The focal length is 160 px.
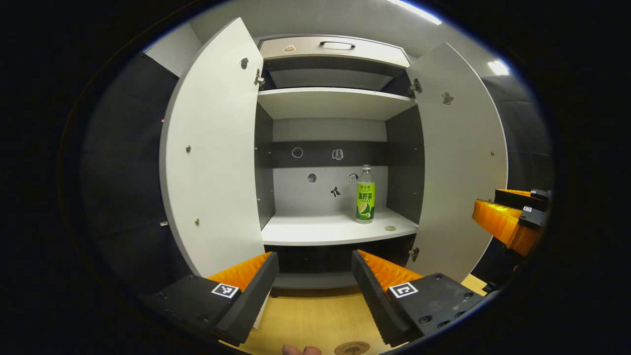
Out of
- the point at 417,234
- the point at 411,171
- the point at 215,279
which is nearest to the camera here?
the point at 215,279

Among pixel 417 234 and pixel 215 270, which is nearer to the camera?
pixel 215 270

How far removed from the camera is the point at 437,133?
0.989 feet

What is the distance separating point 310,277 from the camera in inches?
17.35

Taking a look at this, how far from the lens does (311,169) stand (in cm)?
65.0

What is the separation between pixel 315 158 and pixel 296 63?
436mm

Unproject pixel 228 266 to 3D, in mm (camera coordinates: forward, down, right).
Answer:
(194, 160, -142)

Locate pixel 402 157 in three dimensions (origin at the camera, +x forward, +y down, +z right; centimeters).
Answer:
(52.7, -9.9, 33.0)

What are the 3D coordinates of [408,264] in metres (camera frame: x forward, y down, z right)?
(0.397, 0.328, 0.320)

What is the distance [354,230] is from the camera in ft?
1.492

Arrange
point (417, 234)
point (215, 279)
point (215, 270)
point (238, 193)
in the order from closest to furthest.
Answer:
1. point (215, 279)
2. point (215, 270)
3. point (238, 193)
4. point (417, 234)

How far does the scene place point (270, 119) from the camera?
57.8 centimetres

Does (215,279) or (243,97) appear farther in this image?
(243,97)

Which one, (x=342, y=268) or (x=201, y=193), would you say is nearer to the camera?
(x=201, y=193)

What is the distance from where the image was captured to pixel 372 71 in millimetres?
431

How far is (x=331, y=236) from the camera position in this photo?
417 mm

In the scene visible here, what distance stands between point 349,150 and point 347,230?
37.8 cm

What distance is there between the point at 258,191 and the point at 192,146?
293mm

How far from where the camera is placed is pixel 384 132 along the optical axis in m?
0.655

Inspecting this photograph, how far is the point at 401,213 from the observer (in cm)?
53.2

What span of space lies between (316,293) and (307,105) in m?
0.800

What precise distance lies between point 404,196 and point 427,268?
1.014 ft

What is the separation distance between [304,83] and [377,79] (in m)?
0.314
